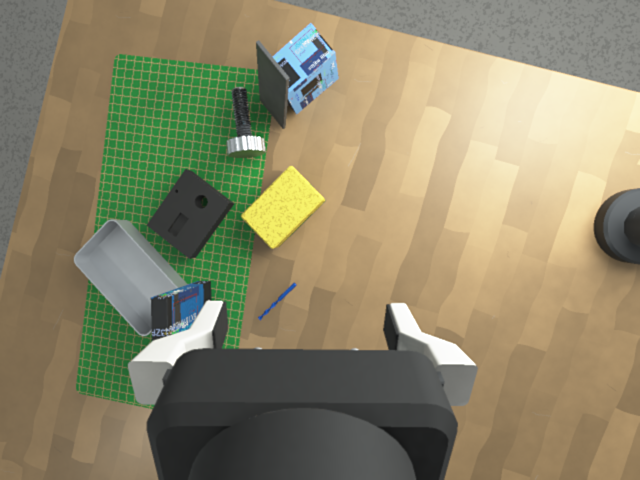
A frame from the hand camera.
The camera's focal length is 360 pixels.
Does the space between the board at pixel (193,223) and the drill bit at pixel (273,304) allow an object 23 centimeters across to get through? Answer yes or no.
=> No.
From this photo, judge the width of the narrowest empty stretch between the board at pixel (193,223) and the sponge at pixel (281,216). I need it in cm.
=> 3
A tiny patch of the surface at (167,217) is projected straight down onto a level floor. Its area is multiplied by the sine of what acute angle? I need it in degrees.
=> 90
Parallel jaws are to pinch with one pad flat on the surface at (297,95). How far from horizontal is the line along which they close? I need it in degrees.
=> 0
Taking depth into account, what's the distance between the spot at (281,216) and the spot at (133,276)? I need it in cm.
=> 24
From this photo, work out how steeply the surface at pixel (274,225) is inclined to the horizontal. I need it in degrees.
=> 0
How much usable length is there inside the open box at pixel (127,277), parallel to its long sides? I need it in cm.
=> 14
